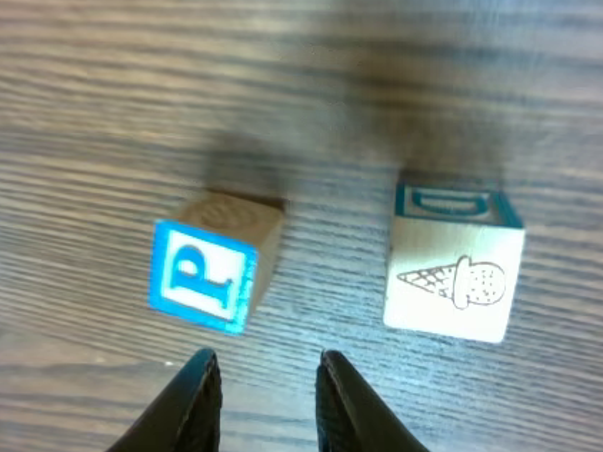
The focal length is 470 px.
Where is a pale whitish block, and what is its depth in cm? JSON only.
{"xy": [459, 228], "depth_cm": 10.6}
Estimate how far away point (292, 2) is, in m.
0.13
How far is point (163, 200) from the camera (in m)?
0.16
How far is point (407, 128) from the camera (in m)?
0.13
